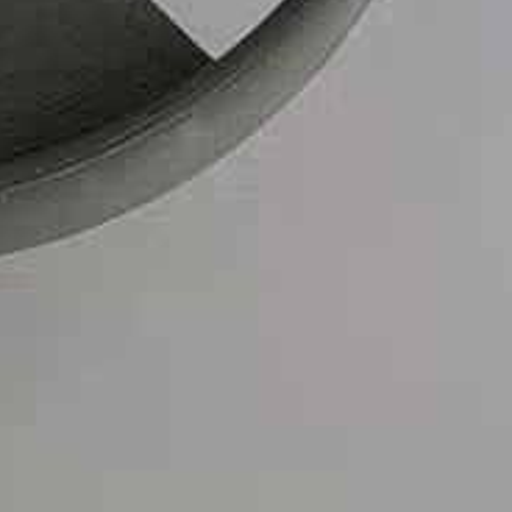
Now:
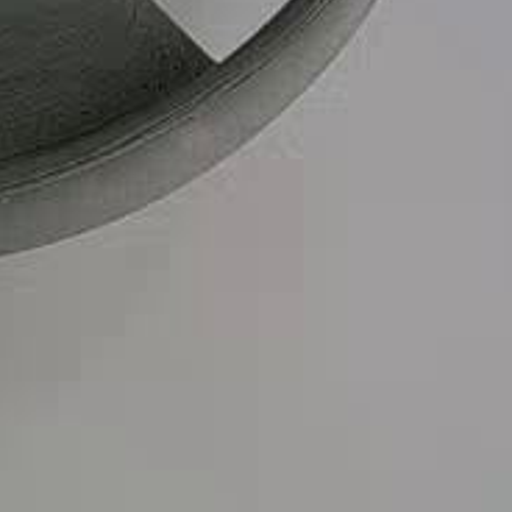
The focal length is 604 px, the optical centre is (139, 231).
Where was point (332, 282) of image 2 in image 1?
[212, 293]
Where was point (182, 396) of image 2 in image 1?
[103, 376]
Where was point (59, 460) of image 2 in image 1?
[11, 425]
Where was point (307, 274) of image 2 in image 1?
[194, 286]
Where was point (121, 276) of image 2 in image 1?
[59, 288]
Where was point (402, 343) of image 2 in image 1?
[260, 337]
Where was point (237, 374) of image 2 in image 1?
[143, 359]
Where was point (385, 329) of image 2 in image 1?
[249, 327]
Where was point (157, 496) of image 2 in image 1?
[83, 450]
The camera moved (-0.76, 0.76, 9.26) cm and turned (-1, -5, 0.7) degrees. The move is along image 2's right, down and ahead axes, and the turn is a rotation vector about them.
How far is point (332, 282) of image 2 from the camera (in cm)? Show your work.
Match in image 1: (212, 293)
Lens distortion: small
Corrected for the turn = (212, 293) rotated by (1, 5, -0.7) degrees = (267, 282)
Disparity in x = 267 - 332 = -65 px
Pixels from centre = 267 - 139 = 128 px
Depth = (focal length * move right - pixels from centre * move ahead) / disparity = (604 * (-0.76) - 128 * 9.26) / (-65) = (-459.04 - 1185.28) / (-65) = -1644.32 / (-65) = 25.3 cm
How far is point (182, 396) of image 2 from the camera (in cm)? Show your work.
Match in image 1: (103, 376)
Lens distortion: small
Corrected for the turn = (103, 376) rotated by (1, 5, -0.7) degrees = (157, 365)
Disparity in y = 365 - 396 = -31 px
Pixels from centre = 365 - 231 = 134 px
Depth = (focal length * move down - pixels from centre * move ahead) / disparity = (604 * 0.76 - 134 * 9.26) / (-31) = (459.04 - 1240.84) / (-31) = -781.8 / (-31) = 25.2 cm
